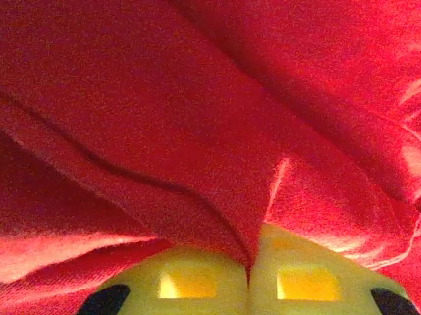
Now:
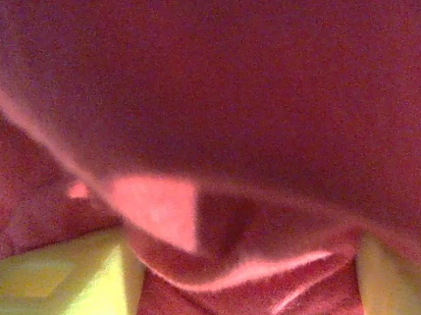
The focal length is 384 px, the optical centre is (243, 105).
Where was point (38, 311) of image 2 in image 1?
on the gripper
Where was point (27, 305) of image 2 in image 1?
on the gripper
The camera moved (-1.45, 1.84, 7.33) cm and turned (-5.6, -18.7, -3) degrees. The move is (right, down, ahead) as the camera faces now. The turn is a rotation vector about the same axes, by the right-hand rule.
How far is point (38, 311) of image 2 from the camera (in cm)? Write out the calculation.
Match in image 1: it moves with the camera, so can't triangulate
Depth by eye: about 5.7 cm
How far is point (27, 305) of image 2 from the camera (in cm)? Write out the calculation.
Match in image 1: it moves with the camera, so can't triangulate
Depth by eye: about 5.9 cm
